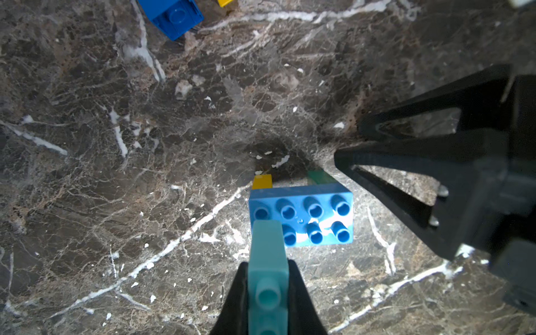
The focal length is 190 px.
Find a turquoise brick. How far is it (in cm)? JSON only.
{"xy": [266, 246], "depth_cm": 8.3}
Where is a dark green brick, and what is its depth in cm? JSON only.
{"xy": [318, 178], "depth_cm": 14.7}
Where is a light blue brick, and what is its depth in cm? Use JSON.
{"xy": [316, 203], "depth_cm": 11.0}
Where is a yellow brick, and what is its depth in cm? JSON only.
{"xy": [261, 181], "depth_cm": 15.4}
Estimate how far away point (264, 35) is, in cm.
15.3
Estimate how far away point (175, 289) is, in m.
0.193
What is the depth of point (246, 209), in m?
0.177
